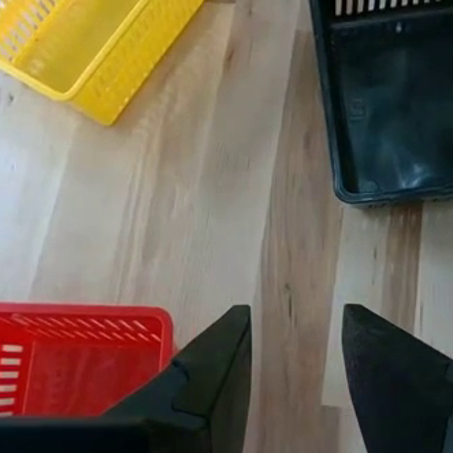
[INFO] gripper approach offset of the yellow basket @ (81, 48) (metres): 0.241
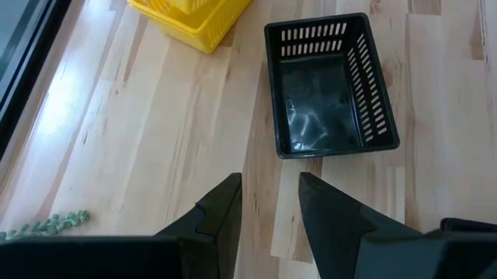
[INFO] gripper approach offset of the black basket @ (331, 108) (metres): 0.202
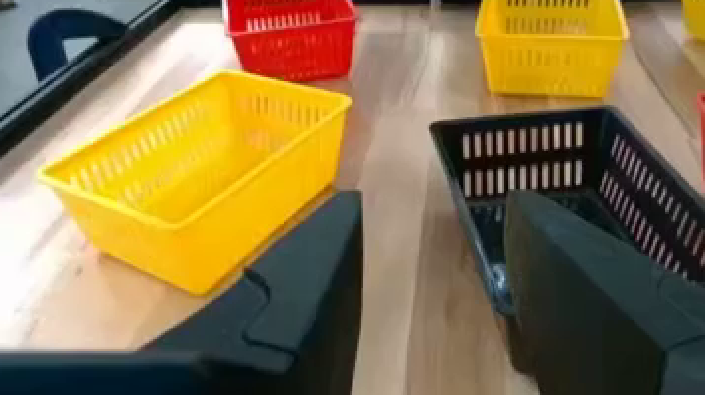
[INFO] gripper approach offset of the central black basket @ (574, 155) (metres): 0.266
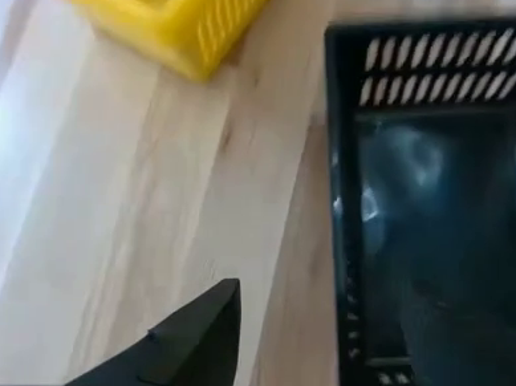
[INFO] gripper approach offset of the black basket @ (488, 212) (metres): 0.103
